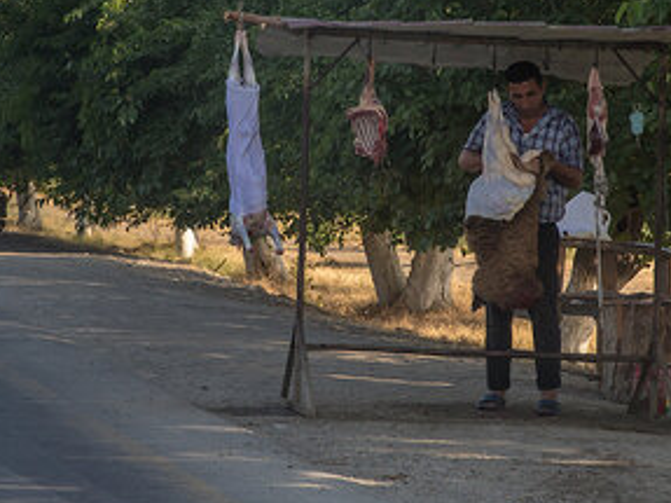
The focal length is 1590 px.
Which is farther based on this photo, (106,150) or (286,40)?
(106,150)

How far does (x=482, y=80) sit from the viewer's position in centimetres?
1484

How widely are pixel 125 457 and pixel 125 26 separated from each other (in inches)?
708

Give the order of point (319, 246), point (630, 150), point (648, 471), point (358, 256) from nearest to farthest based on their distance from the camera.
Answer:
point (648, 471), point (630, 150), point (319, 246), point (358, 256)

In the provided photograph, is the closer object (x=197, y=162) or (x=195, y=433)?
(x=195, y=433)

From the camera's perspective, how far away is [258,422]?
32.4 feet

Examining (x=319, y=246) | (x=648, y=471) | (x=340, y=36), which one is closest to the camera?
(x=648, y=471)

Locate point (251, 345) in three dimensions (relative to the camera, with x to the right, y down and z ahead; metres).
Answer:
(-0.76, 0.84, 14.33)

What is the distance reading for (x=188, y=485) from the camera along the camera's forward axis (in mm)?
7790

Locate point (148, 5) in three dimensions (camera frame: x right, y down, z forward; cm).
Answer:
(-304, -399, 2551)

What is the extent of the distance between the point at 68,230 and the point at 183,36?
75.6 feet

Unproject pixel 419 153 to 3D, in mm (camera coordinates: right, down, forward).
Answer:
(849, -993, 16053)

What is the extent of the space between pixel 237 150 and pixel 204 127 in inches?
621

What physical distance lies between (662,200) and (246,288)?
13.2 meters

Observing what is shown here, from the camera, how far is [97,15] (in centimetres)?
2714

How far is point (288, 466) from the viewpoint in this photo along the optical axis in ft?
27.7

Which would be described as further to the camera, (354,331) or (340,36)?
(354,331)

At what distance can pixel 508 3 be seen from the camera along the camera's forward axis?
594 inches

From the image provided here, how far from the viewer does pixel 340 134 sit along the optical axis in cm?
1677

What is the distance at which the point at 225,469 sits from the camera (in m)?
8.27

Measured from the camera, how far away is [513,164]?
1040 centimetres

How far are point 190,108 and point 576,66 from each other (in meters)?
14.3

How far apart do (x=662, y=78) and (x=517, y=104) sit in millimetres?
1386
